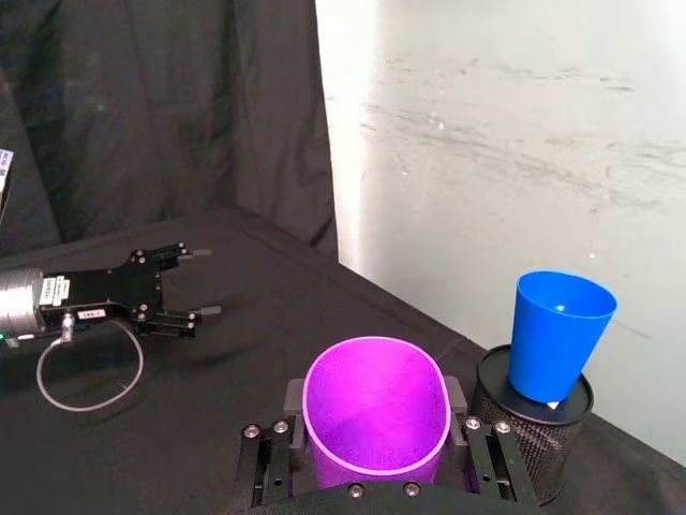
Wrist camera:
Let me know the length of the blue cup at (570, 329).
Approximately 9.5 centimetres.

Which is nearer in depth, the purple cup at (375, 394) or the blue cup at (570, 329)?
Going with the purple cup.

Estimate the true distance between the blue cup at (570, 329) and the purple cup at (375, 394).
About 16.3 centimetres, straight-line.

